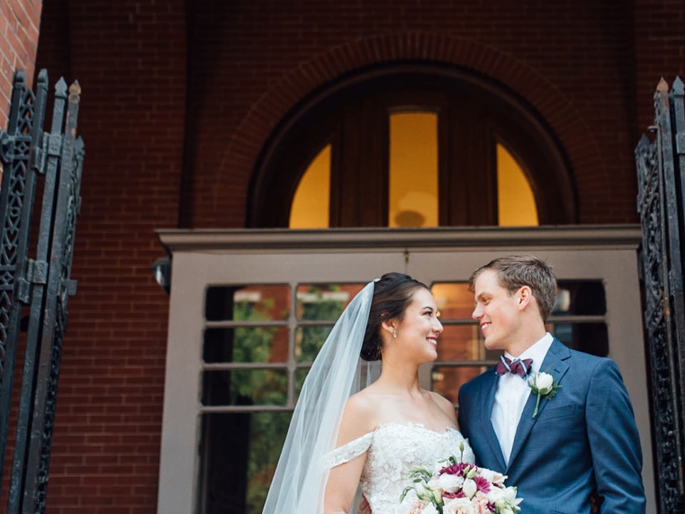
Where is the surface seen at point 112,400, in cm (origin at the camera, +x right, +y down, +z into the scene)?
(-174, 109, 929)

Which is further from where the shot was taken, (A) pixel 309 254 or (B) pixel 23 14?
(A) pixel 309 254

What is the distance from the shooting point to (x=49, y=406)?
198 inches

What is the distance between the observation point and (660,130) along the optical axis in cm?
515

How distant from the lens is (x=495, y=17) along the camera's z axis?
33.1 ft

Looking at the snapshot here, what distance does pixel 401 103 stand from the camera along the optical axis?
10171 mm

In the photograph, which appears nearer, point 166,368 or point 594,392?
point 594,392

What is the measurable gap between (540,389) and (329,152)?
253 inches

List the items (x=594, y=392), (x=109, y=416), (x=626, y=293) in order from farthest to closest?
(x=109, y=416), (x=626, y=293), (x=594, y=392)

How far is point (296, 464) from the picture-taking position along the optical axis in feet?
14.9

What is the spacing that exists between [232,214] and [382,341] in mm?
5255

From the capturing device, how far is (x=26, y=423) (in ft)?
16.2

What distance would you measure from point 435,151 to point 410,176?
1.08 ft

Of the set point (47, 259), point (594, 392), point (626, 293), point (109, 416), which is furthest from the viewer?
point (109, 416)

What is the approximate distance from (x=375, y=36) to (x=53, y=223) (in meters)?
5.40

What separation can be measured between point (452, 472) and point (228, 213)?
20.4ft

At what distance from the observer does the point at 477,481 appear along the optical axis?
11.9 ft

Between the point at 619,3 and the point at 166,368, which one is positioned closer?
the point at 166,368

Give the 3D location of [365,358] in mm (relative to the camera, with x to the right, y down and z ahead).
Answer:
(92, 393, 4615)

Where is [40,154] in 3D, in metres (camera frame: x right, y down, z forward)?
(-1.30, -0.45, 5.29)

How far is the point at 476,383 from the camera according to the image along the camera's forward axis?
14.2 ft

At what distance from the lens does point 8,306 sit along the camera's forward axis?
200 inches

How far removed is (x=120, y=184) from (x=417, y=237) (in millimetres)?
3068
